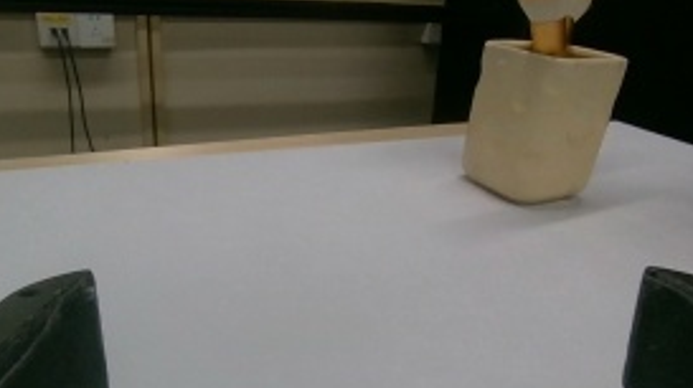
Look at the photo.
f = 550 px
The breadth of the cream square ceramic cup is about 9.7cm.
